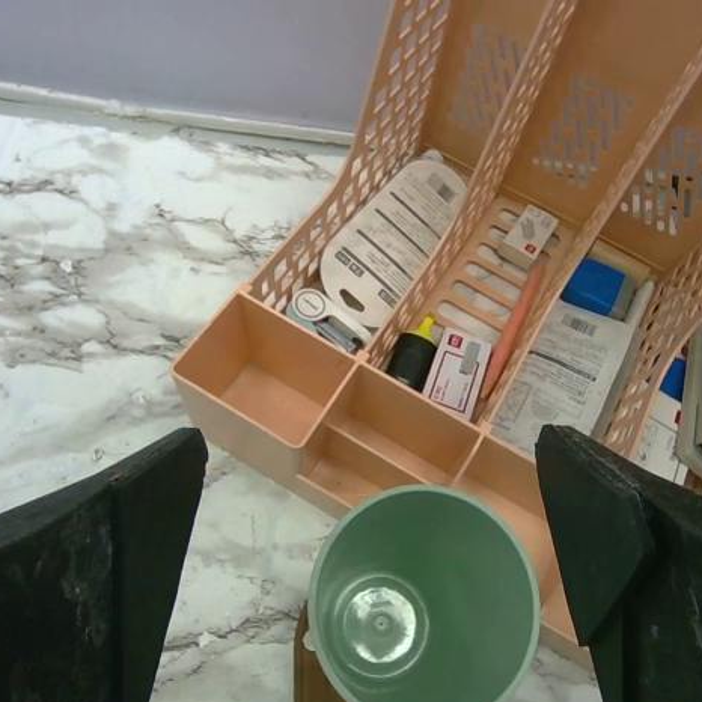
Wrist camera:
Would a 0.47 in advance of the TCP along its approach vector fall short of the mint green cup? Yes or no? yes
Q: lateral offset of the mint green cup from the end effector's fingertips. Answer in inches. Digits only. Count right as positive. +0.8
